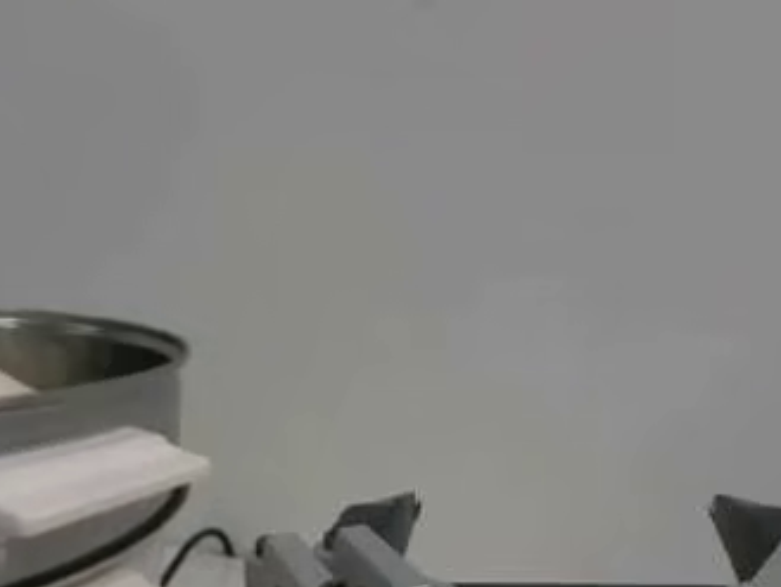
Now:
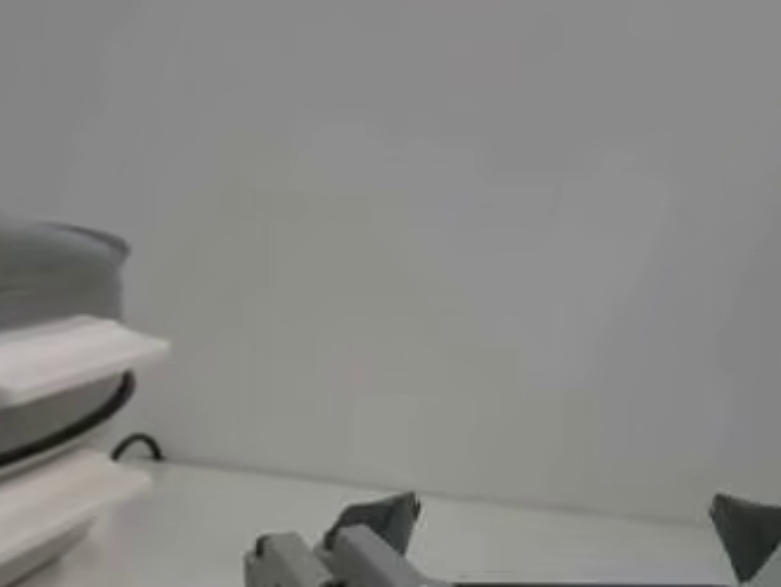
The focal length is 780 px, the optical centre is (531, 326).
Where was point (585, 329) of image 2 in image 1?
[670, 436]
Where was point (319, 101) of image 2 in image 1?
[400, 196]
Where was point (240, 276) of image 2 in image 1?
[317, 371]
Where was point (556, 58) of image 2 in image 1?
[642, 151]
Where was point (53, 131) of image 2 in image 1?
[150, 226]
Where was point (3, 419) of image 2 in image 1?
[31, 541]
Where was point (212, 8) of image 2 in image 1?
[302, 108]
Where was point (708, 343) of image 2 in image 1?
out of view
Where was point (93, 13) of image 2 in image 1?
[193, 114]
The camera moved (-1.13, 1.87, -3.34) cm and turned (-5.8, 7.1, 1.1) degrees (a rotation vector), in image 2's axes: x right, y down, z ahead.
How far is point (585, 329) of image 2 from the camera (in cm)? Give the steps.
Same point in image 1: (670, 436)
Lens distortion: small
Without the rotation = (670, 436) rotated by (5.8, -7.1, -1.1) degrees = (572, 354)
Parallax in y = 354 - 329 = 25 px
Pixels from centre = 354 - 326 = 28 px
Depth = (focal length * move down - pixels from centre * move ahead) / parallax = (780 * 1.87 - 28 * (-3.34)) / 25 = (1458.6 - (-93.52)) / 25 = 1552.12 / 25 = 62.1 cm
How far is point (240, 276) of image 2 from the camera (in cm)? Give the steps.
Same point in image 1: (317, 371)
Lens distortion: small
Without the rotation = (317, 371) rotated by (5.8, -7.1, -1.1) degrees = (209, 297)
Parallax in x = 209 - 240 = -31 px
Pixels from centre = 209 - 531 = -322 px
Depth = (focal length * move right - pixels from centre * move ahead) / parallax = (780 * (-1.13) - (-322) * (-3.34)) / (-31) = (-881.4 - 1075.48) / (-31) = -1956.88 / (-31) = 63.1 cm
